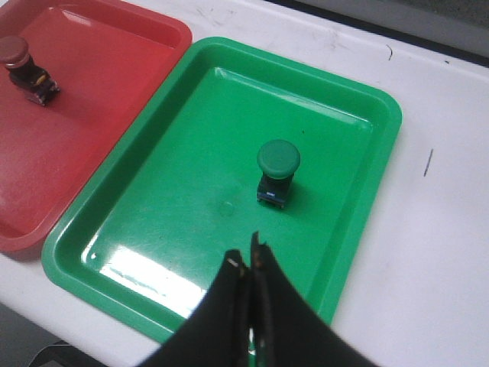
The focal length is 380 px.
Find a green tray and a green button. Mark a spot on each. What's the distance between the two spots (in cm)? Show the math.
Green tray: at (138, 246), depth ≈ 37.2 cm
Green button: at (279, 157), depth ≈ 33.2 cm
Gap across the image ≈ 16.0 cm
Depth gap = 37.2 - 33.2 = 4.0 cm
Straight-line distance = √(gap across the image² + depth gap²) = √(16.0² + 4.0²) = 16.5 cm
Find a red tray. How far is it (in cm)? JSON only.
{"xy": [109, 51], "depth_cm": 49.3}
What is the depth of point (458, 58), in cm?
49.1
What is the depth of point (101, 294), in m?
0.328
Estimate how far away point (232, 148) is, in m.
0.426
